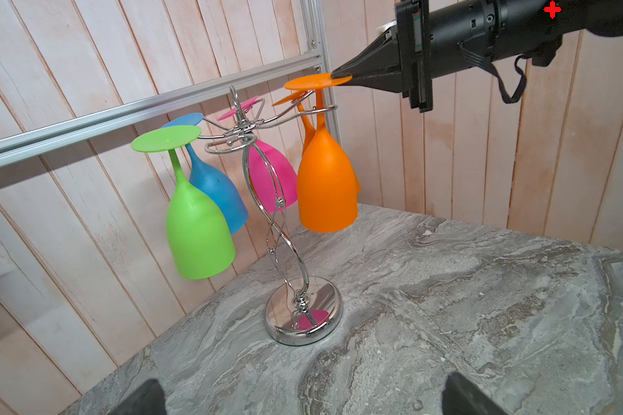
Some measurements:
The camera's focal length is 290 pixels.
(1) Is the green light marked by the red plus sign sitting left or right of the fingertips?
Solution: Right
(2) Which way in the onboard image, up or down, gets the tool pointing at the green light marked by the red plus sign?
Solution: Up
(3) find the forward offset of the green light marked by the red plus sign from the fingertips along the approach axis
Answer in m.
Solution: 0.226 meters
